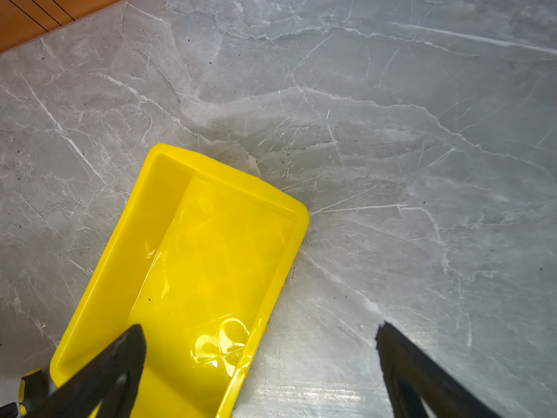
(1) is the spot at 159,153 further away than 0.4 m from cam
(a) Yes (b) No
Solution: b
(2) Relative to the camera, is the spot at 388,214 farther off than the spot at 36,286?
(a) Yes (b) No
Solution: b
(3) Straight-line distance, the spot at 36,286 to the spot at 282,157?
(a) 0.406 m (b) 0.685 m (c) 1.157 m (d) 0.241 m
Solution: a
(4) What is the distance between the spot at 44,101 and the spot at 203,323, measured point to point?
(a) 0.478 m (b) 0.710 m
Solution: a
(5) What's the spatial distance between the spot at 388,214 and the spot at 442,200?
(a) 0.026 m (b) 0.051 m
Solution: b
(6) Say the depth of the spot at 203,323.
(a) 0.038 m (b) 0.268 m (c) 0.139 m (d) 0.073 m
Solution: b
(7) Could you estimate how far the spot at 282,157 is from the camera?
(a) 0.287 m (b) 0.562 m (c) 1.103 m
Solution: a
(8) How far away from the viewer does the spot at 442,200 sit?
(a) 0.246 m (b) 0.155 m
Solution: a
